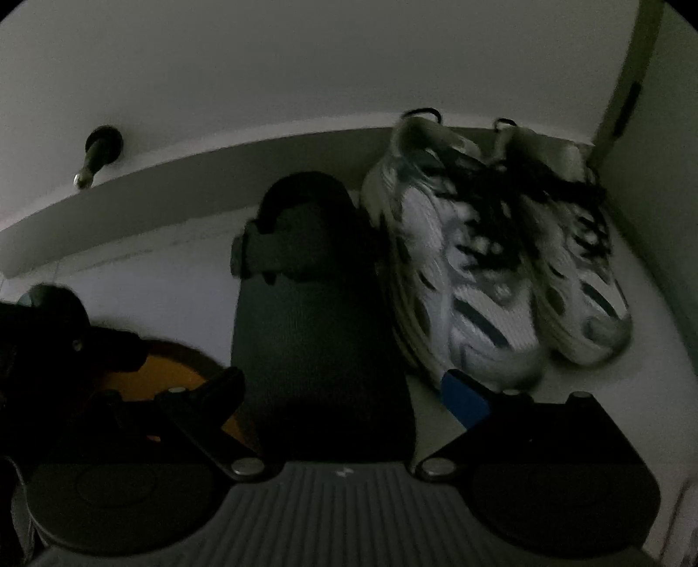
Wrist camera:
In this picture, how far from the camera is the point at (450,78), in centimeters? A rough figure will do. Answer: 24
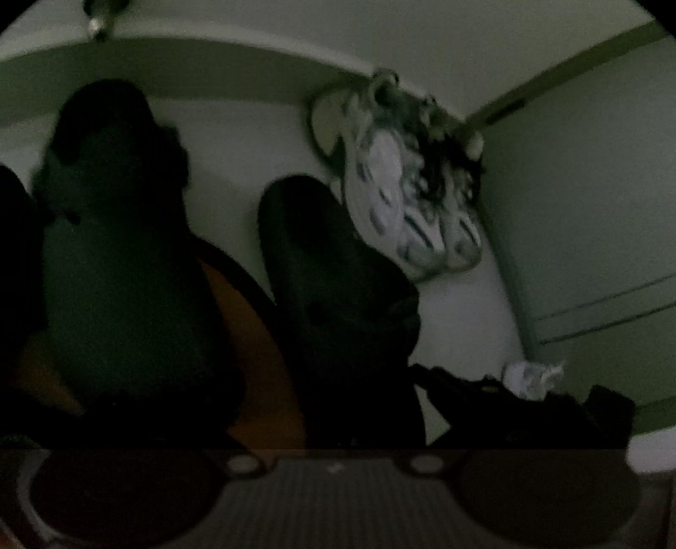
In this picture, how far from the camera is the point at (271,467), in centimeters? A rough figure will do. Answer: 6
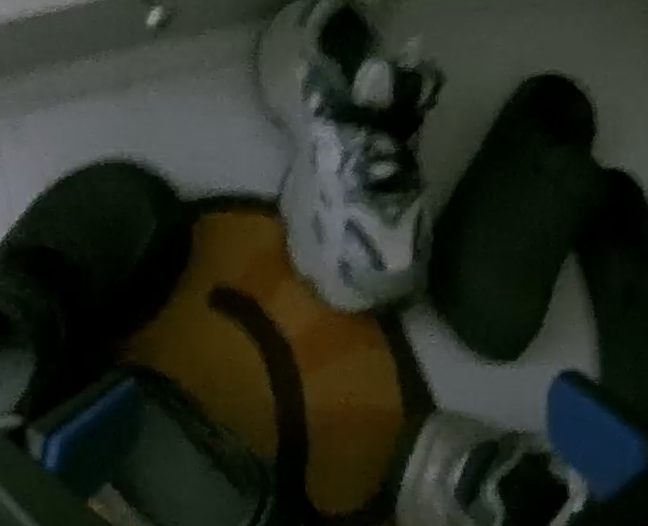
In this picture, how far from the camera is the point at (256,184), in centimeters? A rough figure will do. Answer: 53
